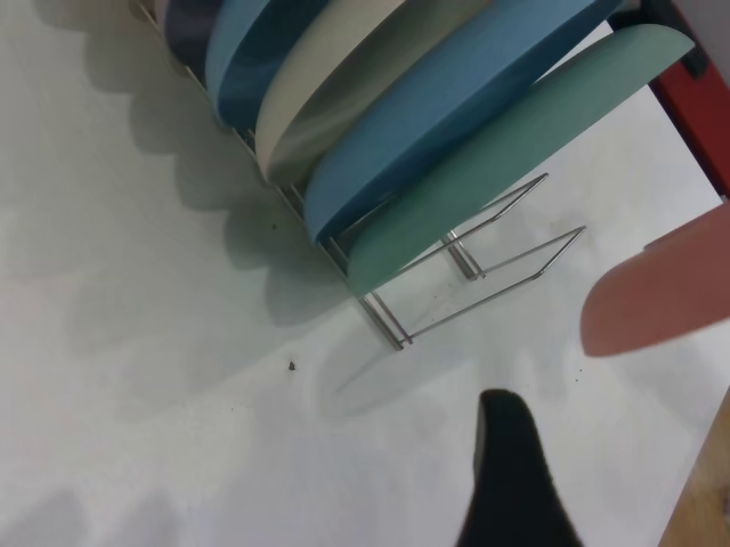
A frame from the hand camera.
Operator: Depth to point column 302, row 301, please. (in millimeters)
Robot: 377 mm or so.
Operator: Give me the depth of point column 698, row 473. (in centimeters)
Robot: It's 53.9 cm away.
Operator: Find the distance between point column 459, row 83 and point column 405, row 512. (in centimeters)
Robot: About 23.1 cm.
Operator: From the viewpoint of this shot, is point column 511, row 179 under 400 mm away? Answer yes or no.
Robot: Yes
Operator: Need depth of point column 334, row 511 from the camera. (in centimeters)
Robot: The depth is 35.2 cm.
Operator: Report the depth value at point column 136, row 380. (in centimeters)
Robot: I'd say 31.5 cm.
